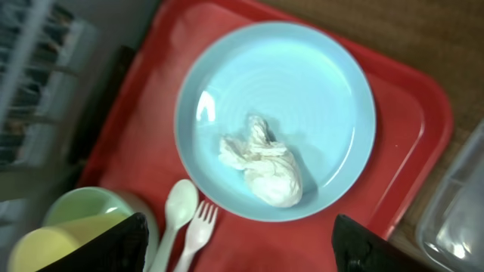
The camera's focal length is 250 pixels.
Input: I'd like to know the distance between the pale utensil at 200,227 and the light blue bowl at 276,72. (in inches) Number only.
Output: 6.9
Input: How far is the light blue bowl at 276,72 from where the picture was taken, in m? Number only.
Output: 0.244
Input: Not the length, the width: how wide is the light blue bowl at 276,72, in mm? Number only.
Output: 184
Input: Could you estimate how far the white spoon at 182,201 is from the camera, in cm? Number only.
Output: 25.7
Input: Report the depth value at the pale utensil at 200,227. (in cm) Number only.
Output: 25.5
